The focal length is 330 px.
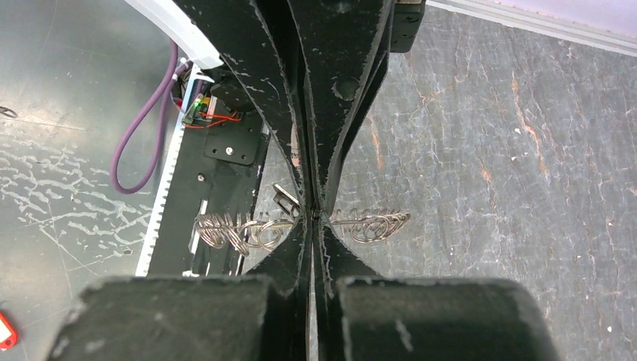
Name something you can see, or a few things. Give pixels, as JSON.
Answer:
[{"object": "keyring", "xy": [372, 222]}]

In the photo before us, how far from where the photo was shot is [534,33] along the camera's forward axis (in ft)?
1.797

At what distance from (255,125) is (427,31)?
12.55 inches

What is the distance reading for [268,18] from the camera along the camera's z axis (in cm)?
7.5

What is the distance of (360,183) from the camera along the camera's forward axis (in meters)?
0.471

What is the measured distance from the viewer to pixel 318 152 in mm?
116

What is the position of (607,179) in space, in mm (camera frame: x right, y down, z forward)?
(469, -4, 519)

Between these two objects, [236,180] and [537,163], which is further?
[537,163]

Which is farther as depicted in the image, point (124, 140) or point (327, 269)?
point (124, 140)

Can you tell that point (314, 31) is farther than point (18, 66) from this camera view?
No

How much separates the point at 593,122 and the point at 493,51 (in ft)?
0.671

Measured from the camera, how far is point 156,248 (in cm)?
42.1

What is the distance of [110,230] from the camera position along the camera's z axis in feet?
1.371

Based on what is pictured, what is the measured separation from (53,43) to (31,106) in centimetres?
9.3

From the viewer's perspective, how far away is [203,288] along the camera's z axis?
0.033m

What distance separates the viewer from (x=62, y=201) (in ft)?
1.367

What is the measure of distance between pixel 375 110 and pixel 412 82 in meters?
0.080

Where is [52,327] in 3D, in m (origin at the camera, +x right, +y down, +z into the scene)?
(-0.323, 0.178, 0.394)
